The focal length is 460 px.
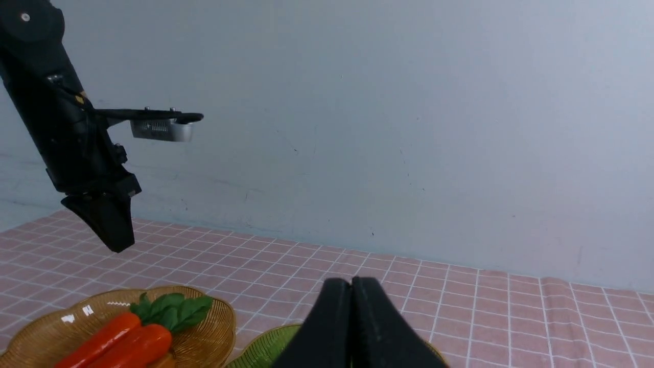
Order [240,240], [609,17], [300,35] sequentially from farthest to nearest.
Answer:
[240,240], [300,35], [609,17]

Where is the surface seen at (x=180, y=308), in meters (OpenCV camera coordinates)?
(-0.193, 0.144, 0.574)

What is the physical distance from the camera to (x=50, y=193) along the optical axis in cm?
105.8

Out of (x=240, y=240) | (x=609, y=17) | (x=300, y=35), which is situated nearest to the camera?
(x=609, y=17)

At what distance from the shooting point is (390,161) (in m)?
0.80

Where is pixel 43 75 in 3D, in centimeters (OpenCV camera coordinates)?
(-24.3, -9.7, 38.6)

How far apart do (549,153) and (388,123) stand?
25.6 cm

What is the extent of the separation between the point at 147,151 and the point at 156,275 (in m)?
0.31

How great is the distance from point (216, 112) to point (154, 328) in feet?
1.51

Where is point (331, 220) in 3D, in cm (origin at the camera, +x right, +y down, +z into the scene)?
(-1.0, 5.2, 87.6)

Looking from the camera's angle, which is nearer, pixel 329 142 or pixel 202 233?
pixel 329 142

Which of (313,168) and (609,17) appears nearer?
(609,17)

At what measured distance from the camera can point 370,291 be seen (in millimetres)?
106

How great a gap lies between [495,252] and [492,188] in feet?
0.37

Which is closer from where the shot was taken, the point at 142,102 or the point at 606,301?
the point at 606,301

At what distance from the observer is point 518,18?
2.214 ft

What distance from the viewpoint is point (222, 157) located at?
91.3 cm

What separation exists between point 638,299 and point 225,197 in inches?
29.14

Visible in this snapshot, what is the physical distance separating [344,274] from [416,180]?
20.3cm

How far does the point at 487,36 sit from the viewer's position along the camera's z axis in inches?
27.36

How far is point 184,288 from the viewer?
633mm

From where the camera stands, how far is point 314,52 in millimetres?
790

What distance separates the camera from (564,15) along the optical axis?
2.149 ft
